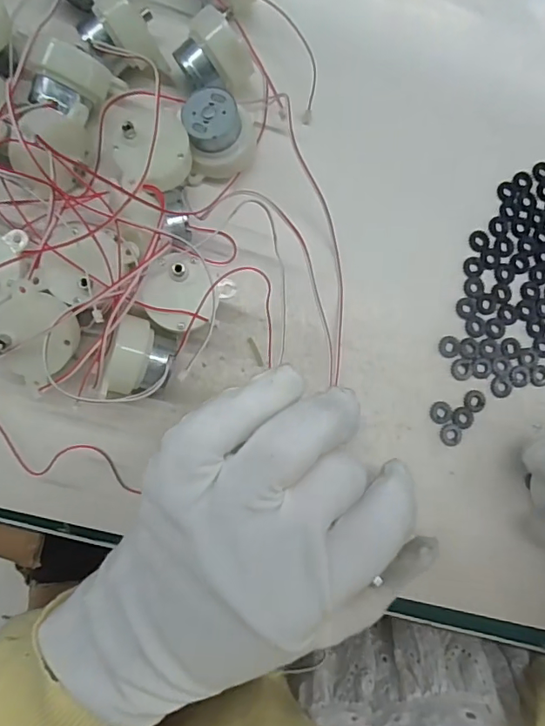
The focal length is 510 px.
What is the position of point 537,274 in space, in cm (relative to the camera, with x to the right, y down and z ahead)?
(13.5, -4.5, 25.8)

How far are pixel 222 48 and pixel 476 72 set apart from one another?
0.446 feet

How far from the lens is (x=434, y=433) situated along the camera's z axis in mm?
244

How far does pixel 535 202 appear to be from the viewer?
0.857 ft

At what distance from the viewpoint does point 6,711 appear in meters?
0.192

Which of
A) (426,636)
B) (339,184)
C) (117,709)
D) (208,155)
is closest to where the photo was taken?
(117,709)

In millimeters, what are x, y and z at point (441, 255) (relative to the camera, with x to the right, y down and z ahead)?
(84, -53, 252)

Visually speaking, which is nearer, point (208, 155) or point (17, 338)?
point (17, 338)

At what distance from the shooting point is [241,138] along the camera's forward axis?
22.8 centimetres

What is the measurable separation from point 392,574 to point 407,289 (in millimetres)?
130

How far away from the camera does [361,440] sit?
0.239 meters

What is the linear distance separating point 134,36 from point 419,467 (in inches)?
9.06

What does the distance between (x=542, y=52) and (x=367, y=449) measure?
22.9 centimetres

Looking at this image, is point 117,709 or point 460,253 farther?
point 460,253

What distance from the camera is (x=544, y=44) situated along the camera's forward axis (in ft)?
0.880

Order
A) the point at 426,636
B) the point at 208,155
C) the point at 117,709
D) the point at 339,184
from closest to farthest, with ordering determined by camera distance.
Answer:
the point at 117,709
the point at 208,155
the point at 339,184
the point at 426,636

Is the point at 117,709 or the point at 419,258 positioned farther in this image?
the point at 419,258

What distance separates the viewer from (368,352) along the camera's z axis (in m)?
0.244

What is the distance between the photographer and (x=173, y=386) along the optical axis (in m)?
0.231

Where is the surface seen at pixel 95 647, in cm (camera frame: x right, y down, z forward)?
(-6.6, 10.6, 18.9)

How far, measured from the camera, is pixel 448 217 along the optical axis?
0.831 ft

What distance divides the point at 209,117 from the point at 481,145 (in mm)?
139

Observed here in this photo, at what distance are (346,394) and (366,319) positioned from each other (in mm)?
56
